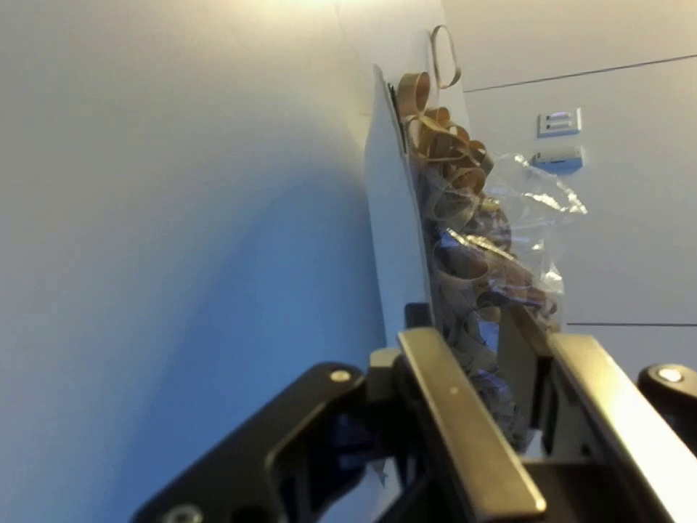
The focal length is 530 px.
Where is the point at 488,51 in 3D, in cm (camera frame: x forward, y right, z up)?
(167.7, 44.5, 66.8)

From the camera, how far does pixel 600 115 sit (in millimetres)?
1336

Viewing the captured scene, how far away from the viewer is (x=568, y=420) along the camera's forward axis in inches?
4.78

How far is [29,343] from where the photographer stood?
4.94 inches

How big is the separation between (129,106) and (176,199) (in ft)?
0.10

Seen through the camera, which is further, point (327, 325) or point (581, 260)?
point (581, 260)

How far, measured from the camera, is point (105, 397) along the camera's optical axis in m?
0.14

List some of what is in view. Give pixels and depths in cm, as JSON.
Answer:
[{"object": "table", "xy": [16, 204], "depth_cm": 12.5}]

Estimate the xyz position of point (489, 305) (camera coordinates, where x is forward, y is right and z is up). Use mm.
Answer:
(418, 112, -35)

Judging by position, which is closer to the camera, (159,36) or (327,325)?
(159,36)

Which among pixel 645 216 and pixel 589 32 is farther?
pixel 589 32

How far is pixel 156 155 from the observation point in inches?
6.47

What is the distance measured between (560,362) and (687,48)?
145.5cm

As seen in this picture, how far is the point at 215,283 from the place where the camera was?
0.19 meters

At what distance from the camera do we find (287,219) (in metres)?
0.23

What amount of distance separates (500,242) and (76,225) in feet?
1.11

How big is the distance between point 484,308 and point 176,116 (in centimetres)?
30.1

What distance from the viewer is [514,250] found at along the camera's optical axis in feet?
1.43
